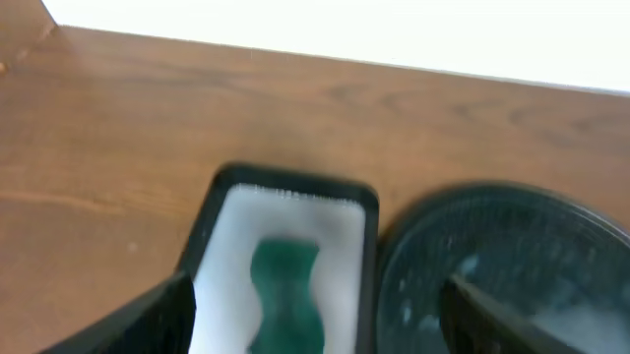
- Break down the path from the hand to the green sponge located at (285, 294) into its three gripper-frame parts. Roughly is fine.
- Left 29 millimetres, down 157 millimetres, forward 149 millimetres
